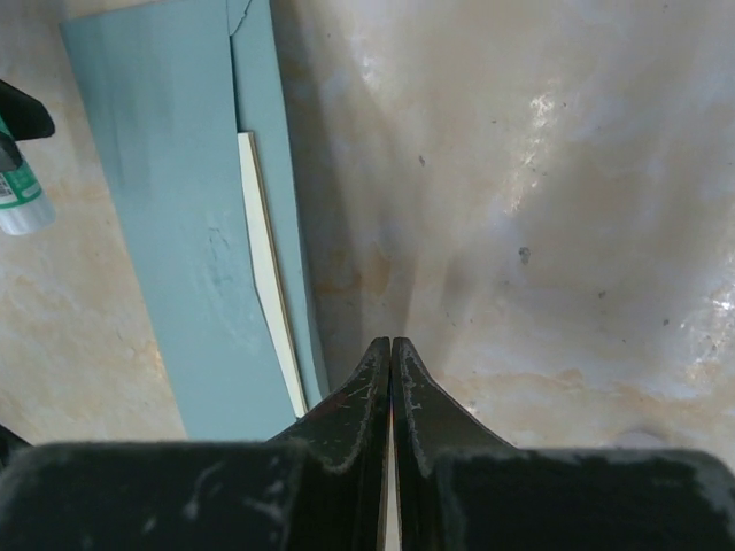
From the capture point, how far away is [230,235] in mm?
215

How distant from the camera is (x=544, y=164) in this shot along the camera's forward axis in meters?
0.14

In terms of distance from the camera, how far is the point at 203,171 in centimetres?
20.9

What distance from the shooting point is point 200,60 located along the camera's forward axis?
0.619 ft

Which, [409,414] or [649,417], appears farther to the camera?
[649,417]

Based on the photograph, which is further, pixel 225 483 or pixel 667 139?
pixel 667 139

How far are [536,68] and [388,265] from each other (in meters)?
0.08

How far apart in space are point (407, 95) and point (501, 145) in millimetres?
33

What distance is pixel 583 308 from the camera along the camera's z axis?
0.15 metres

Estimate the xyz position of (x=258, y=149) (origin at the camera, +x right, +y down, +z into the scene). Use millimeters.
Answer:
(-40, -47, 191)

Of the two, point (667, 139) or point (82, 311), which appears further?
point (82, 311)

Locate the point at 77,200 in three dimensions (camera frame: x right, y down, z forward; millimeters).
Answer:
(-148, -38, 265)

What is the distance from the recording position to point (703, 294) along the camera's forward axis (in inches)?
5.13

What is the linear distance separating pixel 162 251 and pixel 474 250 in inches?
6.12

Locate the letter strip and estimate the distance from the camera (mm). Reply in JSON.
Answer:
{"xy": [268, 277], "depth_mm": 212}

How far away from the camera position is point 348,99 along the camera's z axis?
16.4 cm

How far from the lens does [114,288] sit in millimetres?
279

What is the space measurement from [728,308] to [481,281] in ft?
0.23
